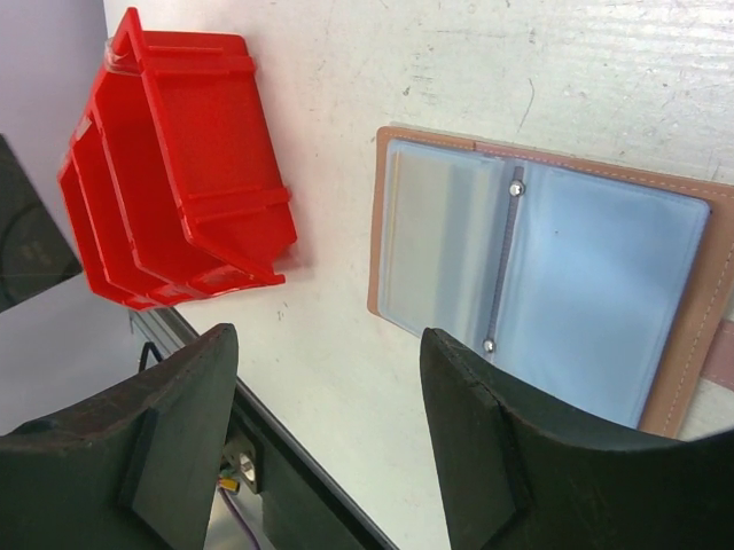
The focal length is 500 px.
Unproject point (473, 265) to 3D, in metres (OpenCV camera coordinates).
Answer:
(0.047, -0.004, 0.224)

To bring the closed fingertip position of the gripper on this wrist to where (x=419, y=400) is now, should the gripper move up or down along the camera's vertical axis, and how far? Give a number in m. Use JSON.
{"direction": "down", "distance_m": 0.054}

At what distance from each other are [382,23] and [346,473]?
11.79 inches

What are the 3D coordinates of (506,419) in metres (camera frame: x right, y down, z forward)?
(0.022, 0.023, 0.080)

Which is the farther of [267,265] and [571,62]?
[267,265]

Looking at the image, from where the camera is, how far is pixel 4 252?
262mm

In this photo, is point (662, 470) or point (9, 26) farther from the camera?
point (9, 26)

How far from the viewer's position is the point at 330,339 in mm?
341

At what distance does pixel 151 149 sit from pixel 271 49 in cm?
13.9

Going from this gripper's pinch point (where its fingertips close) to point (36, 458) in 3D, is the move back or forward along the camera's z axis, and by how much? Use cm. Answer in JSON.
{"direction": "back", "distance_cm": 10.2}

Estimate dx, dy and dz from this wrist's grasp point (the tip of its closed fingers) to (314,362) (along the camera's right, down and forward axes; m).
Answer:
(-0.027, 0.046, 0.216)

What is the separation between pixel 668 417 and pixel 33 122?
26.82 inches

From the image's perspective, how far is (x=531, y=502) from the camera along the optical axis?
67 millimetres

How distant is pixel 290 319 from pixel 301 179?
0.11m

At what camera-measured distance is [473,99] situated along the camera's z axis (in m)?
0.21

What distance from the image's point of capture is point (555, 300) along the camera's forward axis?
0.655 ft

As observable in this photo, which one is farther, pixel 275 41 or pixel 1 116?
pixel 1 116

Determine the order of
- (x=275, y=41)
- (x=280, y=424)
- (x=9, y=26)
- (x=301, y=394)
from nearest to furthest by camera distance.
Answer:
(x=275, y=41) < (x=301, y=394) < (x=280, y=424) < (x=9, y=26)

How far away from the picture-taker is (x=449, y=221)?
228 mm

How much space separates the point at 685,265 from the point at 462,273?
0.294 ft

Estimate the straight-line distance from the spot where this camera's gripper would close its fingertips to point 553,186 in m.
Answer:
0.11

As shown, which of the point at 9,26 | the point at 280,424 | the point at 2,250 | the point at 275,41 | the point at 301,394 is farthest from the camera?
the point at 9,26

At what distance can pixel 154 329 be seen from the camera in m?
0.67

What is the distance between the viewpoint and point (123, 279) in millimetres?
471

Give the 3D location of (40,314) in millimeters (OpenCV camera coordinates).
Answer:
(-449, 54, 653)

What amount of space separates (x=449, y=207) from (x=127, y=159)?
0.896 feet

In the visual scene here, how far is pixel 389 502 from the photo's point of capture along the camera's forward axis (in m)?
0.34
